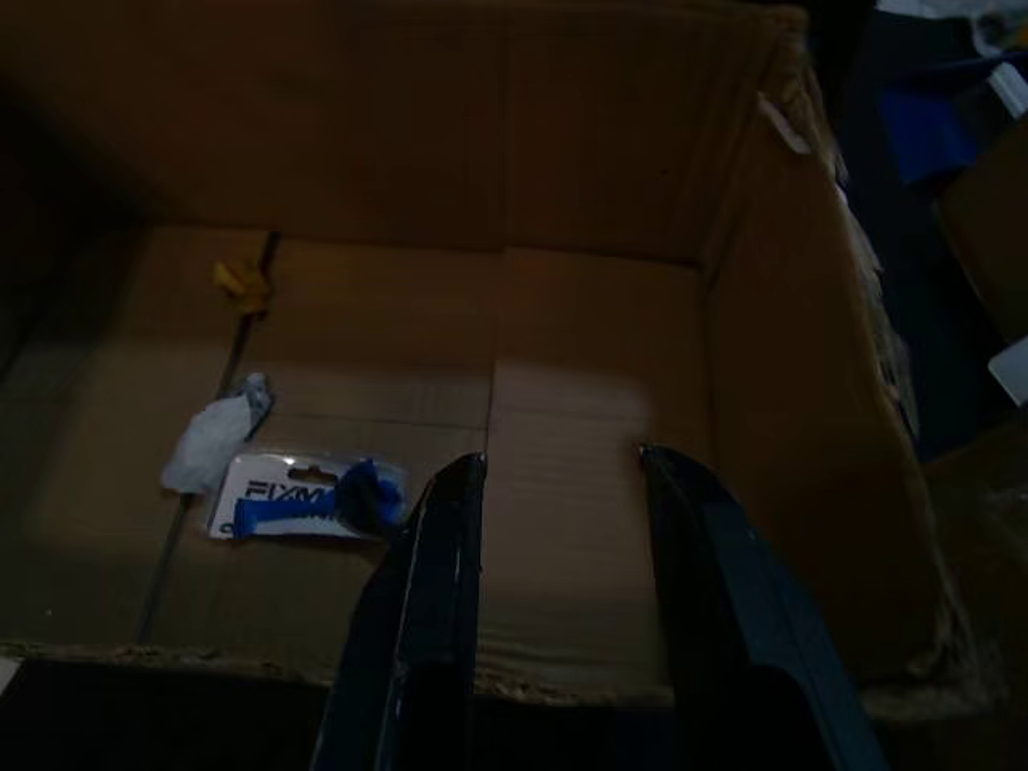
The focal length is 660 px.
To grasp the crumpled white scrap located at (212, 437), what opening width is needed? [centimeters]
3.3 cm
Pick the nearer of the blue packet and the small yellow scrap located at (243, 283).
The blue packet
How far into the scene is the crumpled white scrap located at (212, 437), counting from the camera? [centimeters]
35.7 cm
